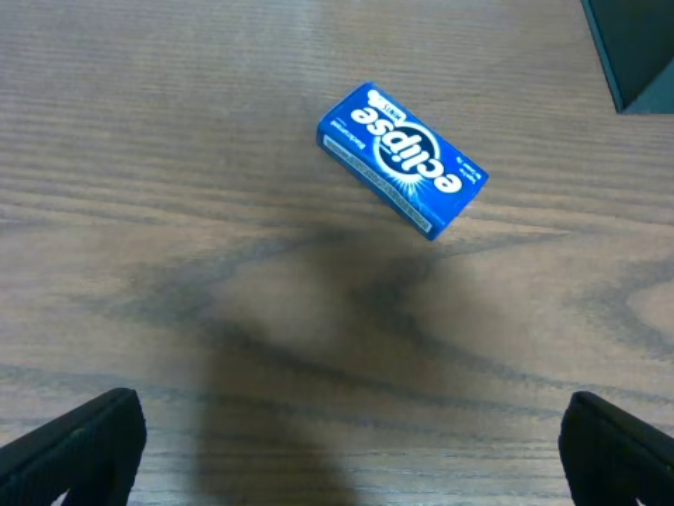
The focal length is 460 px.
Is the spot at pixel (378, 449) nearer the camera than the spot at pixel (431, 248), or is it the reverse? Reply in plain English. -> Weighing the spot at pixel (378, 449) against the spot at pixel (431, 248) for camera distance, the nearer is the spot at pixel (378, 449).
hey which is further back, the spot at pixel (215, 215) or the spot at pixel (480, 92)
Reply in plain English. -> Between the spot at pixel (480, 92) and the spot at pixel (215, 215), the one that lies farther from the camera is the spot at pixel (480, 92).
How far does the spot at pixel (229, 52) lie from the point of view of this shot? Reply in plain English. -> The distance between the lens and the spot at pixel (229, 52) is 25cm.
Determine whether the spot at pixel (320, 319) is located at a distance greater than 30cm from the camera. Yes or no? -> no
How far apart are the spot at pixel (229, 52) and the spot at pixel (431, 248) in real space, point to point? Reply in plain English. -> Straight-line distance, the spot at pixel (229, 52) to the spot at pixel (431, 248): 16cm.
